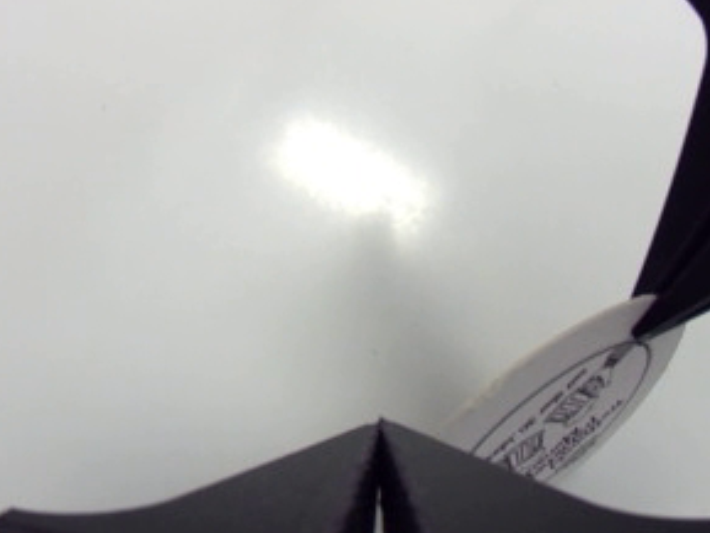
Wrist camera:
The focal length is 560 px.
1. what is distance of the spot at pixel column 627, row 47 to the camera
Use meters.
~0.293 meters
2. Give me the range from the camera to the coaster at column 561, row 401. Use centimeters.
~12.4 centimeters
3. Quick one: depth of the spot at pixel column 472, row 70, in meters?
~0.241 meters
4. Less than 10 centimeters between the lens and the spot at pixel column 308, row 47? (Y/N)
N
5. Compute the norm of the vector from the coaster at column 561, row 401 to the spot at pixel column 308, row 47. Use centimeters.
~16.8 centimeters
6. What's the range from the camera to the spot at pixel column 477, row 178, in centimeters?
~22.0 centimeters
